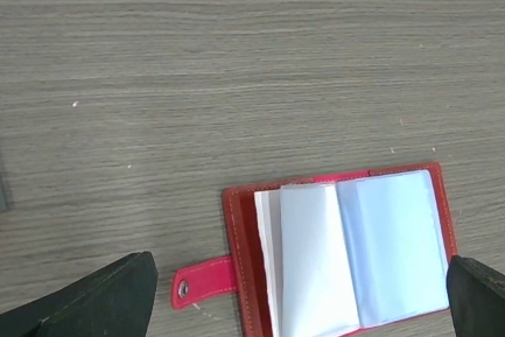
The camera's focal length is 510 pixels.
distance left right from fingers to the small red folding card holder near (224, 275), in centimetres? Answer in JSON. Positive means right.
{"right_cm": -4.7}
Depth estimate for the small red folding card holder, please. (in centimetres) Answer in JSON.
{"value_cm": 30.1}
